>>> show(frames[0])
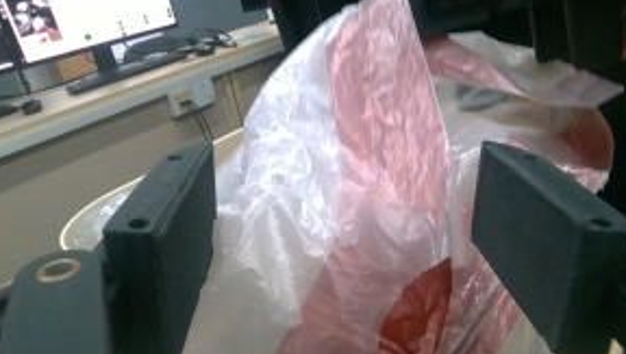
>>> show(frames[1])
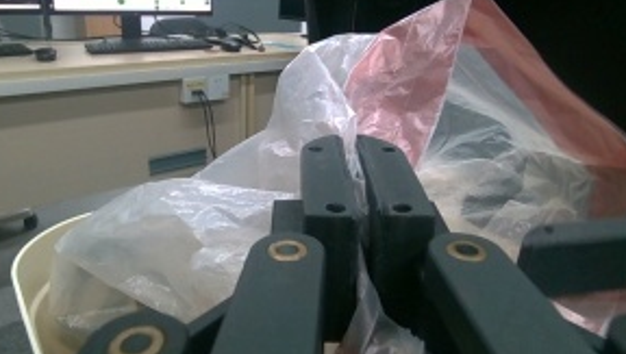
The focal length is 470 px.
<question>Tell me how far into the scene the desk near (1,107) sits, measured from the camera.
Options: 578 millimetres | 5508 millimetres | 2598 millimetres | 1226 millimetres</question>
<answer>1226 millimetres</answer>
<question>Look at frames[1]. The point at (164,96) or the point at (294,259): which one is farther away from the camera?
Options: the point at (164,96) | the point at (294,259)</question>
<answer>the point at (164,96)</answer>
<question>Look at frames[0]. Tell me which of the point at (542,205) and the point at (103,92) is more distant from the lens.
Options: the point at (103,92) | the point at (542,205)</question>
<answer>the point at (103,92)</answer>
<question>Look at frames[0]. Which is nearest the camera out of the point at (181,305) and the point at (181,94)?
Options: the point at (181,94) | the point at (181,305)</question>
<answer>the point at (181,305)</answer>
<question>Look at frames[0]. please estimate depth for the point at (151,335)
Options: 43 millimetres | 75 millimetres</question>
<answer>75 millimetres</answer>
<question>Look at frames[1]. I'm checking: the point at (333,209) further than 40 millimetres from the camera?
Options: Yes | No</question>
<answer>Yes</answer>
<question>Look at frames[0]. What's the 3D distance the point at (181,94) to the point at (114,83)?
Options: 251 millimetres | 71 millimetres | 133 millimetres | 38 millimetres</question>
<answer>251 millimetres</answer>
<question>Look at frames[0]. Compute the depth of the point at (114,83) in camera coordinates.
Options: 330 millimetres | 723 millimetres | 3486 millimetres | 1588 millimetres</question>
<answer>1588 millimetres</answer>
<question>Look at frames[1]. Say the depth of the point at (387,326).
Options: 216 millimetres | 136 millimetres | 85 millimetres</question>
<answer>85 millimetres</answer>
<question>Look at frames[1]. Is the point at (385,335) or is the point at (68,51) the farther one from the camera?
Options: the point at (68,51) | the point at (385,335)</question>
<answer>the point at (68,51)</answer>
